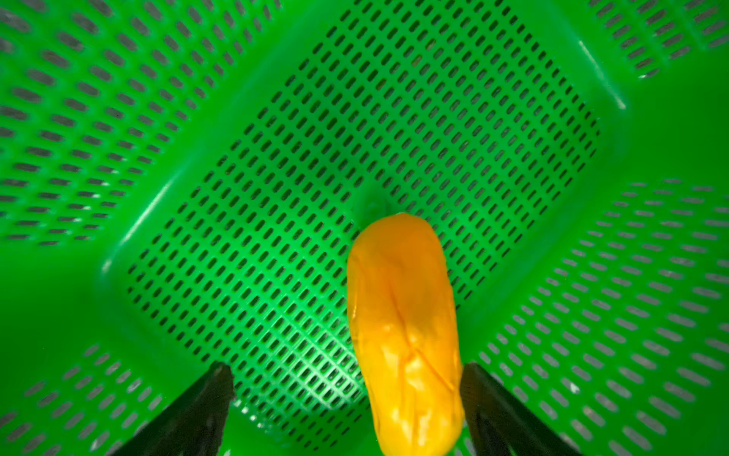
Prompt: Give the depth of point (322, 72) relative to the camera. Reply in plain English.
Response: That's 14.6 centimetres.

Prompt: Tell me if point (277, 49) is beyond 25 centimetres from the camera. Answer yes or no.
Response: no

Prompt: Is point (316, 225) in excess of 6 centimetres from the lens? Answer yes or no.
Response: yes

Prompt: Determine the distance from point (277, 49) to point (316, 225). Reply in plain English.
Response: Approximately 9.4 centimetres.

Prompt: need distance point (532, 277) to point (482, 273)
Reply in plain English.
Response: About 3.3 centimetres apart.

